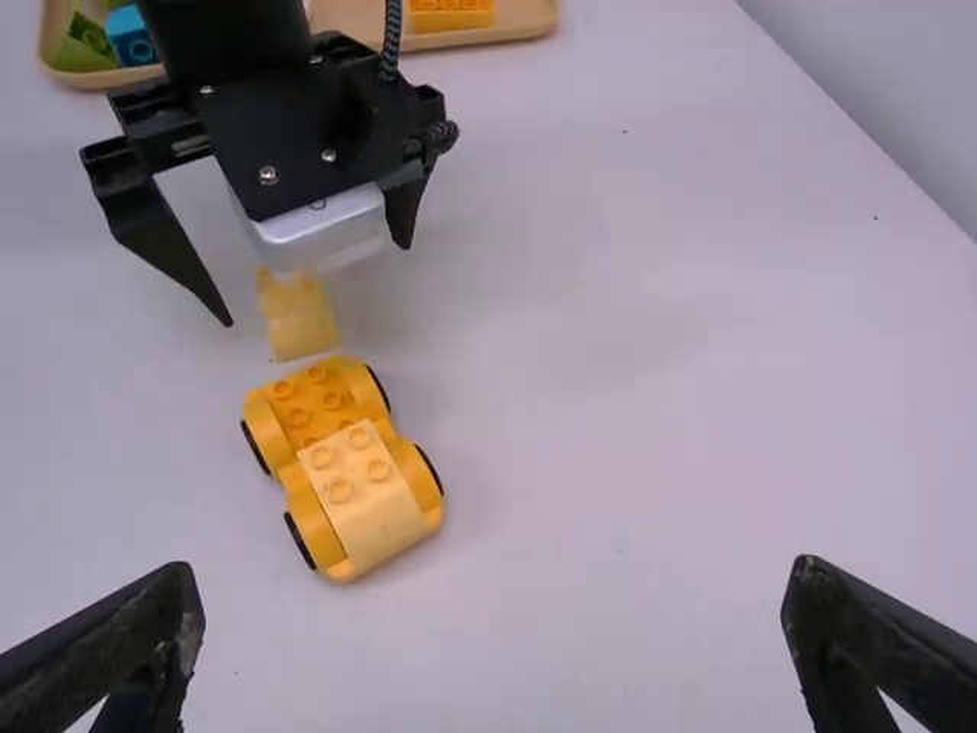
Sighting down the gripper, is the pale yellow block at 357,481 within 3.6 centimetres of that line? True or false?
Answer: false
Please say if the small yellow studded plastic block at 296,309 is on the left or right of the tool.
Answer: left
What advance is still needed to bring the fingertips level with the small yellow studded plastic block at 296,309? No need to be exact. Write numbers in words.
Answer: twenty-one centimetres
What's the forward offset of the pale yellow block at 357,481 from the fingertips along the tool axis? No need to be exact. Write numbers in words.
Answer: twelve centimetres
